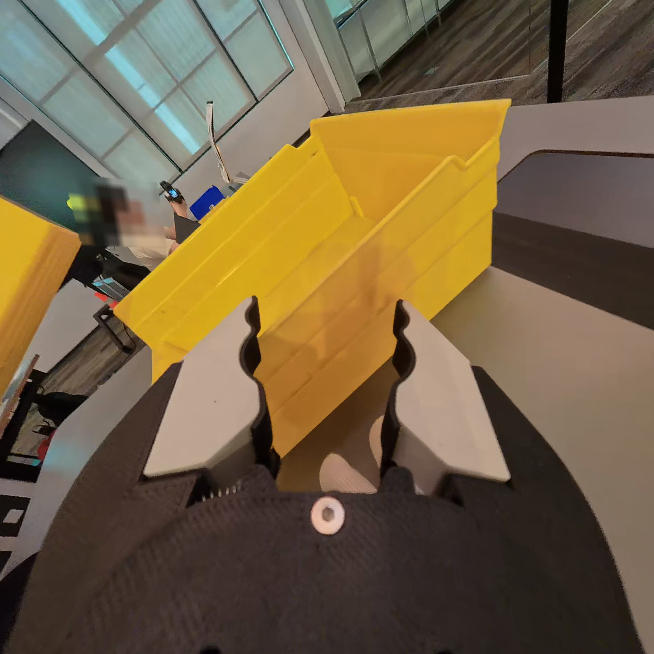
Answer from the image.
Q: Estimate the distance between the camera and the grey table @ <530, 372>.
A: 15.4cm
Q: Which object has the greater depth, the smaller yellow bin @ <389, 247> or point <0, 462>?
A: Point <0, 462>
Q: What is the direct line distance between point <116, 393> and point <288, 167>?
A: 40.4cm
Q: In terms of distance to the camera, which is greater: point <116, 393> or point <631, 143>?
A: Point <116, 393>
